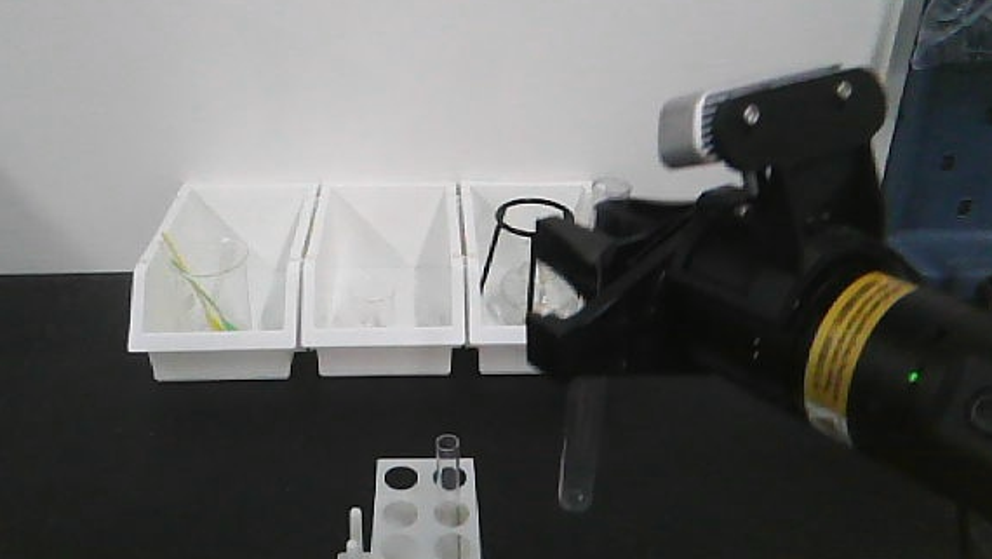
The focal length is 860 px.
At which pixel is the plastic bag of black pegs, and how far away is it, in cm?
(958, 25), 82.8 cm
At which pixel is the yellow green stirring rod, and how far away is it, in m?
(220, 321), 0.900 m
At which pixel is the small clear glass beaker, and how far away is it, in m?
(371, 312), 0.923 m
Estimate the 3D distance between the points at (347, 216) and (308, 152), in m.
0.087
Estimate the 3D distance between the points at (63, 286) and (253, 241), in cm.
23.3
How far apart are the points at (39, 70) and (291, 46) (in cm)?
27.7
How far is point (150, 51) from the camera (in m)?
0.920
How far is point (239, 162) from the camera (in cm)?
97.2
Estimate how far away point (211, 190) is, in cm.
97.4
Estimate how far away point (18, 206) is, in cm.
99.5
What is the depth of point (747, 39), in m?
0.937
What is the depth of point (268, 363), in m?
0.825
